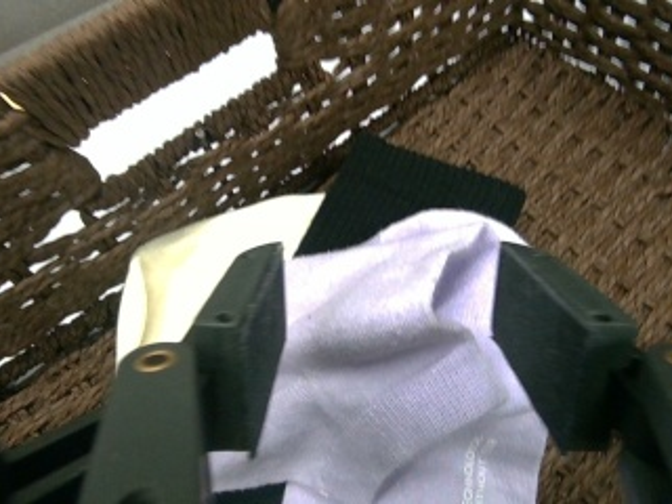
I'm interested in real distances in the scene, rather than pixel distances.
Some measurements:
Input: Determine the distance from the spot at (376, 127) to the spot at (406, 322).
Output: 14.1 centimetres
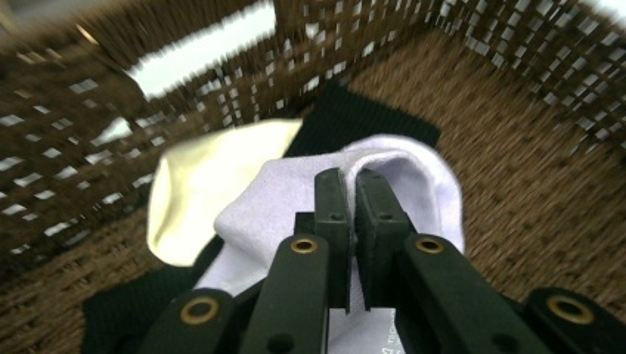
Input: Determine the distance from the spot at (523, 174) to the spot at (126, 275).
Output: 24.5 centimetres
